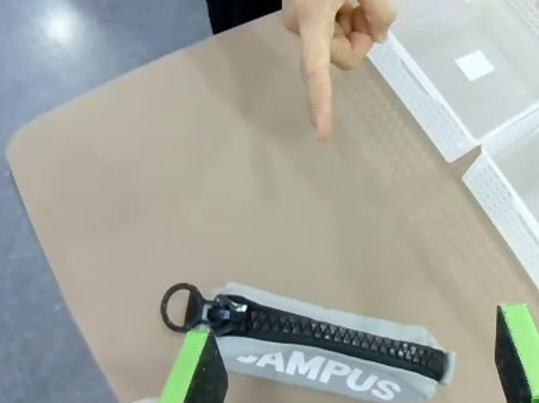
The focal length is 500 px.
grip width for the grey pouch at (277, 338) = 77 millimetres.
